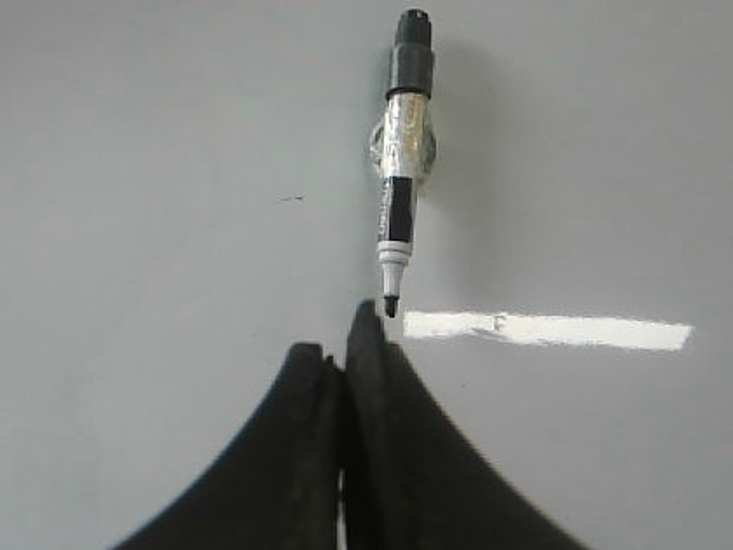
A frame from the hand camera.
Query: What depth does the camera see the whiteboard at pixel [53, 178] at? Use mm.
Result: 379 mm
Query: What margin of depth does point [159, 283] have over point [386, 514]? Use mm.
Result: 290 mm
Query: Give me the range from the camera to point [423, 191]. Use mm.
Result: 382 mm
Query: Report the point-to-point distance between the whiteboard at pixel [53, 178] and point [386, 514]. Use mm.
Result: 334 mm
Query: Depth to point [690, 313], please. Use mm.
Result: 378 mm
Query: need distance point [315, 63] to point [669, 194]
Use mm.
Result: 171 mm
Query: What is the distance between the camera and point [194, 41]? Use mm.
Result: 390 mm
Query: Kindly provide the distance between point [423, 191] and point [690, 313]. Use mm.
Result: 127 mm
